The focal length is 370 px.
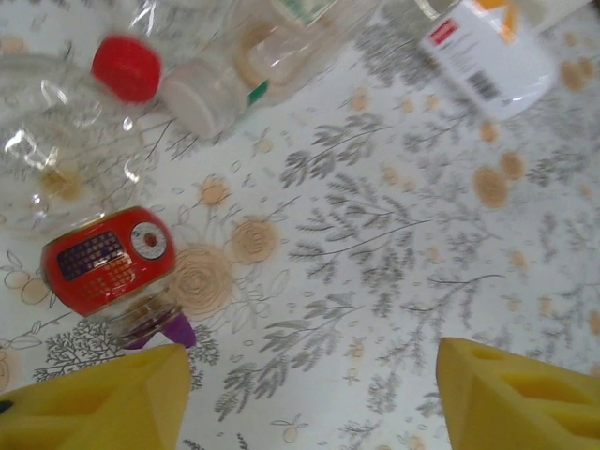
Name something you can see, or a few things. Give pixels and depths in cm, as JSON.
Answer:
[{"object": "small red-labelled bottle", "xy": [104, 262], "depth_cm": 14.6}]

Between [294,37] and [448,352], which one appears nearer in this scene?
[448,352]

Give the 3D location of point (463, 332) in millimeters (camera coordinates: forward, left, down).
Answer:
(274, -121, 81)

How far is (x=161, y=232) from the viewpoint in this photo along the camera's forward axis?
0.162 metres

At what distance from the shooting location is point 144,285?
0.505 feet

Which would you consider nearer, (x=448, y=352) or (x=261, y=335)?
(x=448, y=352)

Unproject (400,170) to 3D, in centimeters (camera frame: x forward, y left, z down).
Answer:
(28.6, -7.7, -4.3)

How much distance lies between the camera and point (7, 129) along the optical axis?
190 mm

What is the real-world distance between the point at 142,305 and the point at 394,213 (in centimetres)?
18.6

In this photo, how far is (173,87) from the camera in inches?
7.39

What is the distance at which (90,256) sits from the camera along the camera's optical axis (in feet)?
0.478

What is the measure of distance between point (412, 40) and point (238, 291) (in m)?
0.270

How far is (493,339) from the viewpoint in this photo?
28.4 cm

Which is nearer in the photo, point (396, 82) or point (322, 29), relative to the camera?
point (322, 29)

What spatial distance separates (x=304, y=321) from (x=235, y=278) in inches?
1.99

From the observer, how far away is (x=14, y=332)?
6.78 inches

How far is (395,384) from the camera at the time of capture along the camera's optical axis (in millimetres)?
242

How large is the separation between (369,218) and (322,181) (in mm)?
44
